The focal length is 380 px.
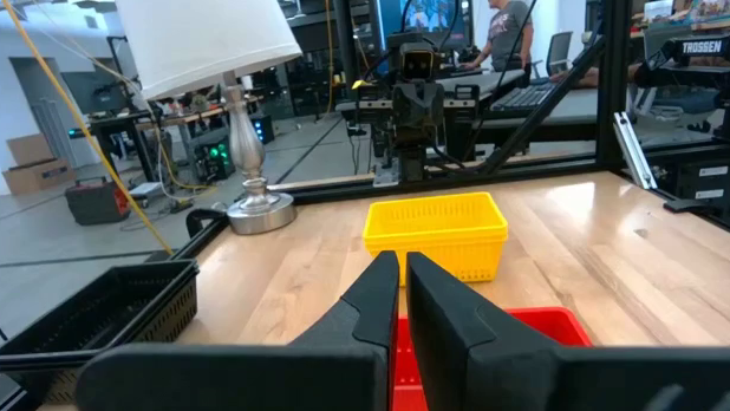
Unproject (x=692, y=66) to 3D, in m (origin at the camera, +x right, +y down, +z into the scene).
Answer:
(0.652, -0.276, 0.757)

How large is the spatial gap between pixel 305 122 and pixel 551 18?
3.281 meters

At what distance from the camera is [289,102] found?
4.953 meters

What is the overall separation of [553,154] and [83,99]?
5.145 metres

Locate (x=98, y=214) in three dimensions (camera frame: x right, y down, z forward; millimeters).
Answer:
(-2688, 89, 3816)

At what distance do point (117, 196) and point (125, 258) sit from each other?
3.861 feet

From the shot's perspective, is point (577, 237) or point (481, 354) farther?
point (577, 237)

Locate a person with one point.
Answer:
[501,33]

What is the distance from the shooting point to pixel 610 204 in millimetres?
570

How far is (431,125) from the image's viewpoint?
0.558 meters

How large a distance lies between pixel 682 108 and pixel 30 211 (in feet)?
23.441

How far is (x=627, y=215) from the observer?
0.528 m

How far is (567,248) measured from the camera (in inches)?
18.43

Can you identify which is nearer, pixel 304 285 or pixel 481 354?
pixel 481 354

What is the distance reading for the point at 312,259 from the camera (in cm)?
54.6

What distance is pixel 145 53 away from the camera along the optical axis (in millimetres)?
528

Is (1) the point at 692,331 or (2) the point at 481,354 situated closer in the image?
(2) the point at 481,354

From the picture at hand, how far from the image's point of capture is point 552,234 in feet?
1.663
